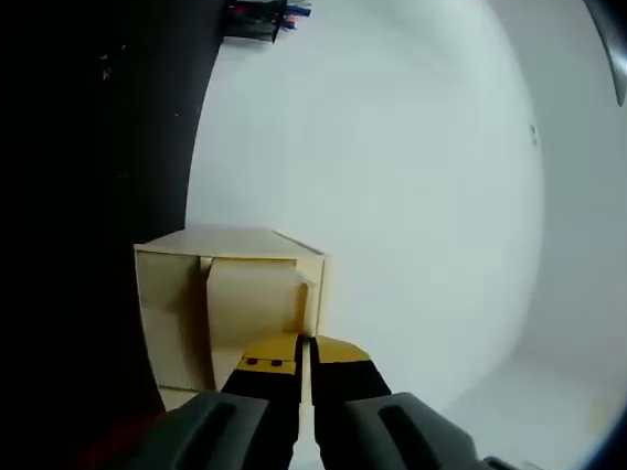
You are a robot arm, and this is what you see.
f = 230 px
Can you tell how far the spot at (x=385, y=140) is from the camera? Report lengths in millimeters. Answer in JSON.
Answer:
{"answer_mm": 405}
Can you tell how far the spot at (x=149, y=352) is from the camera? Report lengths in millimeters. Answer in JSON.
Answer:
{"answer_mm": 111}
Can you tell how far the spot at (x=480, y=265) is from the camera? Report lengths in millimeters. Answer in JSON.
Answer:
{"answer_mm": 547}
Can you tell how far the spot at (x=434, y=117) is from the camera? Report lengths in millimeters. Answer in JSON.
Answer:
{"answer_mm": 449}
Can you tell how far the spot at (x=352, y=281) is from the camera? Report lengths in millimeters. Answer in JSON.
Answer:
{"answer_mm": 409}
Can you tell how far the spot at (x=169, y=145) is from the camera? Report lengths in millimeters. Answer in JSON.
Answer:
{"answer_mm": 186}
